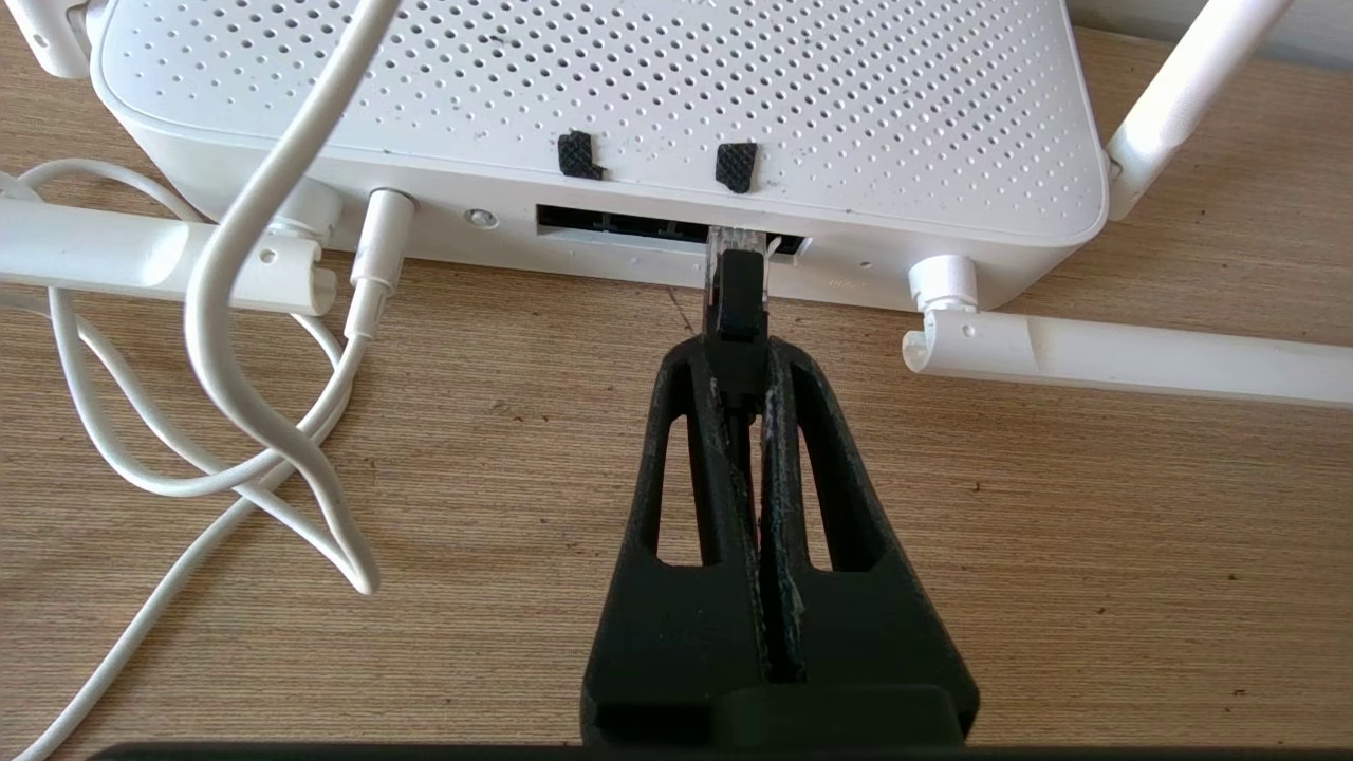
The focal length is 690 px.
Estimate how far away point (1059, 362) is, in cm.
14.4
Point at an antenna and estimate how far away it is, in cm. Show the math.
Pixel: (1163, 117)
Opposite edges: (1156, 75), (1205, 112)
Size in the image = √((1205 - 1156)² + (112 - 75)²) = 61 px
Actual size ≈ 1.3 cm
Depth = focal length · actual size / size in the image = 690 · 1.3 / 61 = 14.7 cm
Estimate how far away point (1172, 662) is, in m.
0.151
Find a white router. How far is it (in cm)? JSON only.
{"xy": [547, 114], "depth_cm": 13.3}
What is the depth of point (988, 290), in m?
0.162
